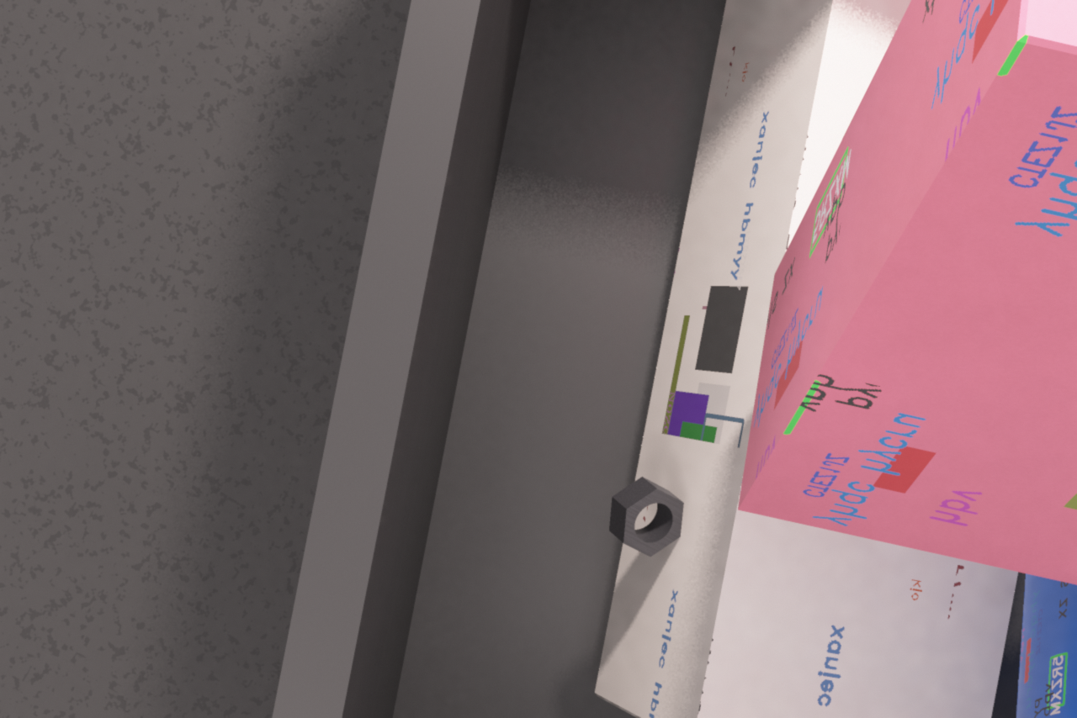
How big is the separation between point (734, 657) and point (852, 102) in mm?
136

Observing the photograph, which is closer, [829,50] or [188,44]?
[829,50]

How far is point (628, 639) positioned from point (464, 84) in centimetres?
18.1

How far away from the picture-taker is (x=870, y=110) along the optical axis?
0.407 meters

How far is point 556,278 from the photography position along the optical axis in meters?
0.616

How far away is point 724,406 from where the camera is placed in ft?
1.773

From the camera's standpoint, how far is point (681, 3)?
0.617 meters

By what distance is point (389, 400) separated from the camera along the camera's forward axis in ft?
1.471

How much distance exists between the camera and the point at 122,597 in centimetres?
61.9

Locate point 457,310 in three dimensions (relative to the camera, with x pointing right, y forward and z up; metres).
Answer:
(-0.021, 0.559, 0.012)

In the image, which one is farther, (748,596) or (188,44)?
(188,44)

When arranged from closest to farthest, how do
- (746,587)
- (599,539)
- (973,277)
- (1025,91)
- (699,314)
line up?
(1025,91)
(973,277)
(746,587)
(699,314)
(599,539)

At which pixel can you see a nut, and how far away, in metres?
(659, 526), 0.553 metres

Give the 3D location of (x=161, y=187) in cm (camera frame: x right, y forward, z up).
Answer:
(-10.7, 62.2, 4.8)

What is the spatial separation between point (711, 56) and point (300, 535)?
0.582 ft

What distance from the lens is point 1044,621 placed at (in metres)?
0.500

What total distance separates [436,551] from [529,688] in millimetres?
46

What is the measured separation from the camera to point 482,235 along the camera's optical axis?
23.74 inches
